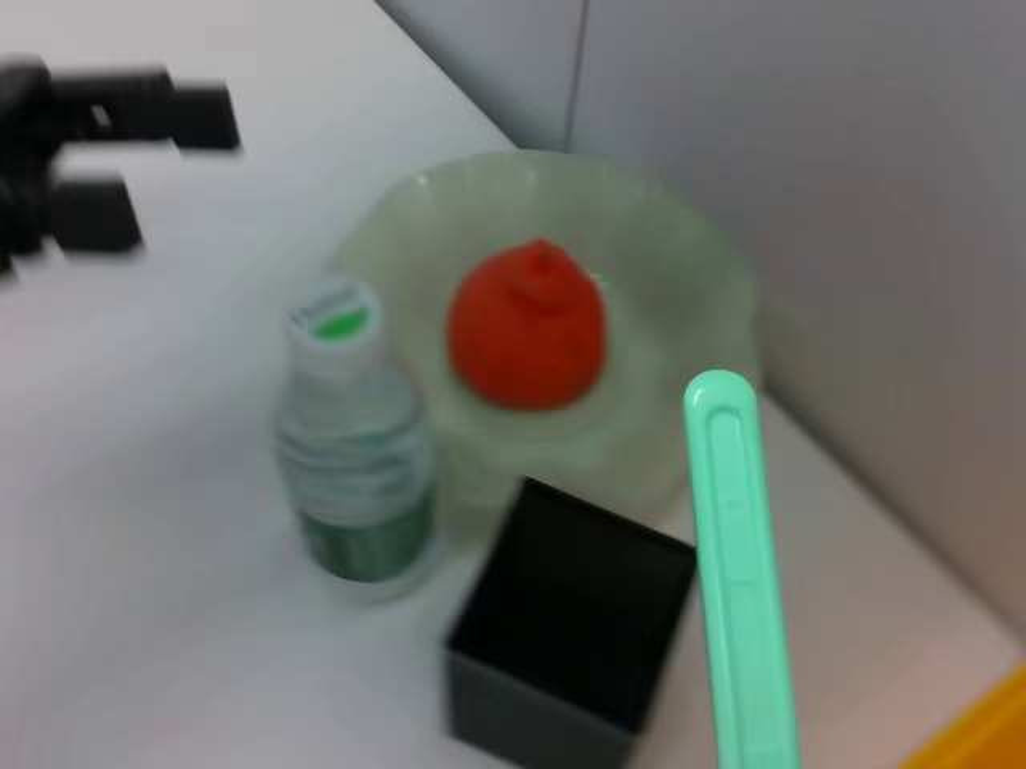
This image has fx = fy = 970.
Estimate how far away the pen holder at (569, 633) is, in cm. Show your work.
Real size ≈ 6.8 cm
Edge pixels: (470, 600), (660, 678)
Size in pixels = √((660 - 470)² + (678 - 600)²) = 205 px
Distance from the camera = focal length · real size / size in pixels = 970 · 6.8 / 205 = 32.2 cm
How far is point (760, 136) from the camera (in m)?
0.454
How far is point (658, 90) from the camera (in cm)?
50.0
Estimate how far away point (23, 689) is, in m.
0.413
